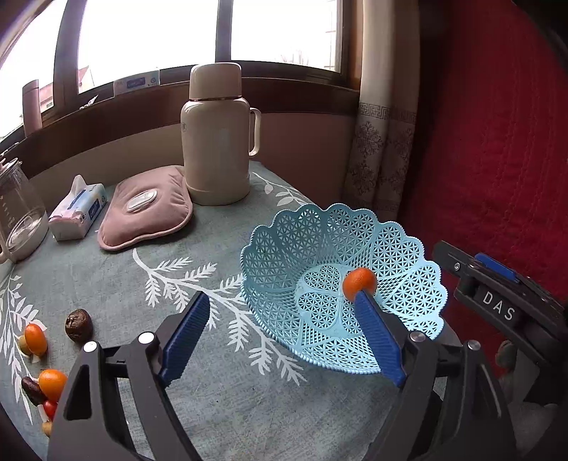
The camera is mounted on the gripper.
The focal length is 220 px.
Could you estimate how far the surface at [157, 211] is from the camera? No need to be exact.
I'd estimate 11 inches.
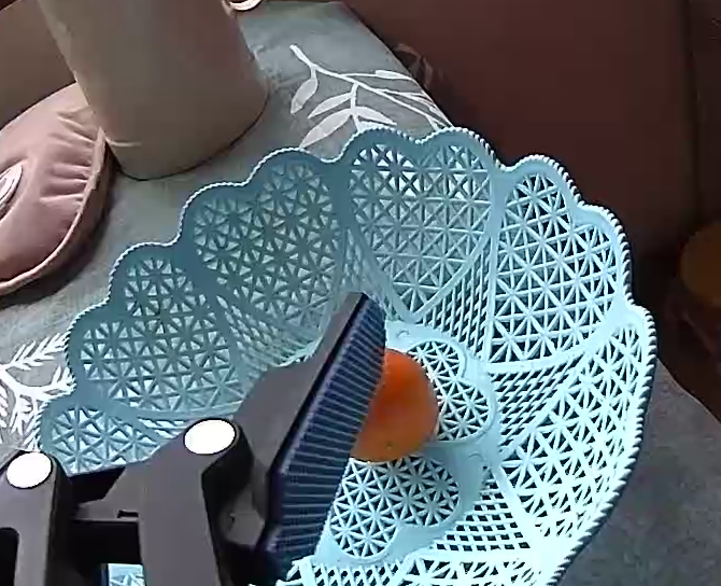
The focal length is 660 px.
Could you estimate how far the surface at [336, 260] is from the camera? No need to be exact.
I'd estimate 11 inches.
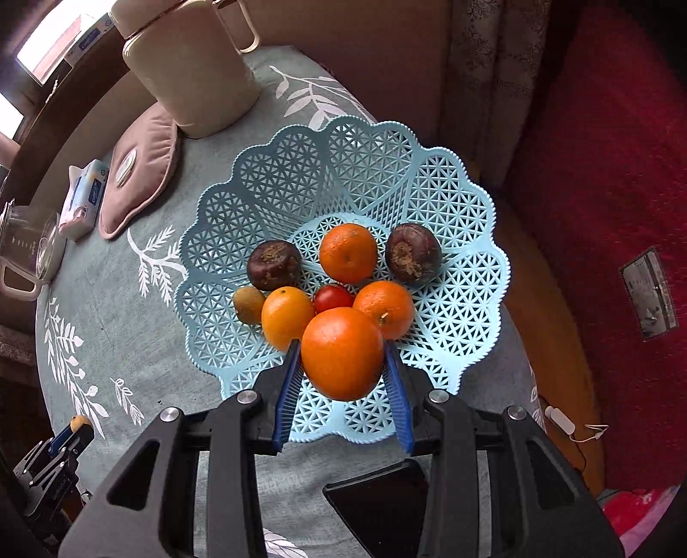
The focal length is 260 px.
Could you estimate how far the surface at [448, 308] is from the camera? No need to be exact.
I'd estimate 6 inches.
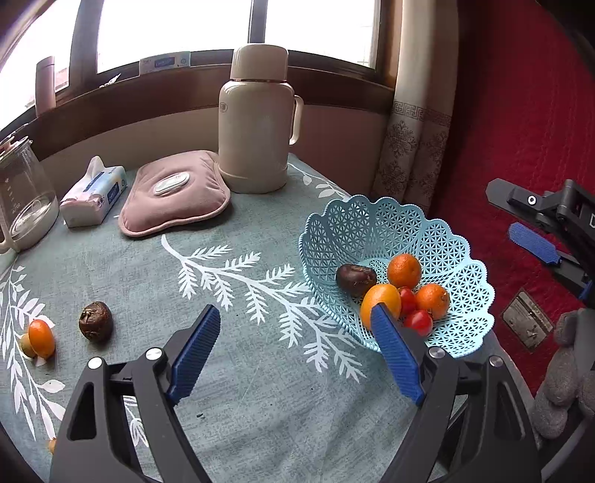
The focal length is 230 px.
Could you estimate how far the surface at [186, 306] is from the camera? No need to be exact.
I'd estimate 8 inches.
